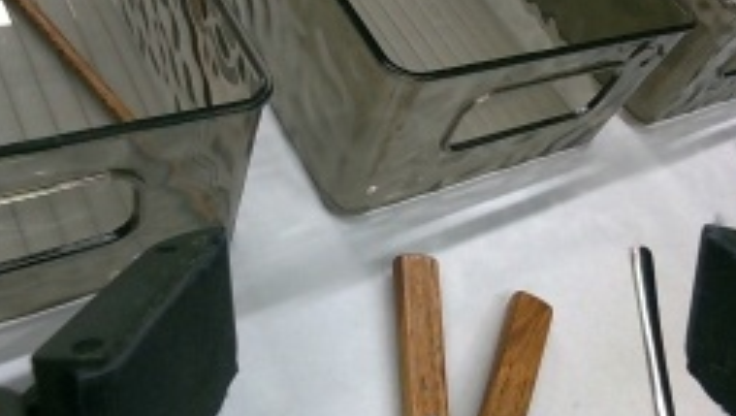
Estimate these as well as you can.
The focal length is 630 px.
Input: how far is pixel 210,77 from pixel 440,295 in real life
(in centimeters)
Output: About 10.4 cm, straight-line.
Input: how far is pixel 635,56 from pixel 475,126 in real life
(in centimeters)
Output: About 6.9 cm, straight-line.
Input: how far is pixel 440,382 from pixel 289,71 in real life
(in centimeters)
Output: About 12.2 cm, straight-line.
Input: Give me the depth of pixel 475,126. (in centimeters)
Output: 26.8 cm from the camera.
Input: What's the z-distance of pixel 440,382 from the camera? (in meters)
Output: Roughly 0.201 m.
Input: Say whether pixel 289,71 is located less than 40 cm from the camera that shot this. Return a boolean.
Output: true
